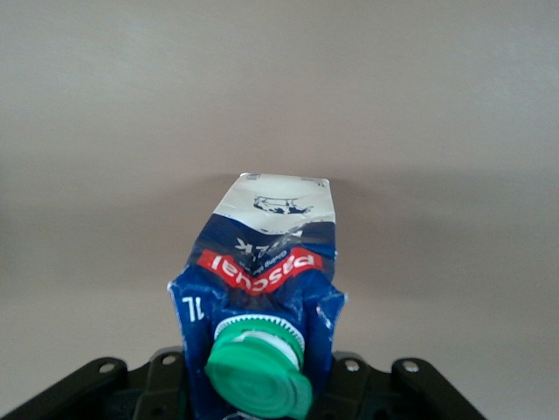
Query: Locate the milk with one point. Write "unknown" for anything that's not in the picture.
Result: (x=262, y=288)
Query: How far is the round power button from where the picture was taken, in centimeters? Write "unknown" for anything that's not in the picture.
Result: unknown
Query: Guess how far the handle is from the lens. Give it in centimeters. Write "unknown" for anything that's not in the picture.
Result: unknown
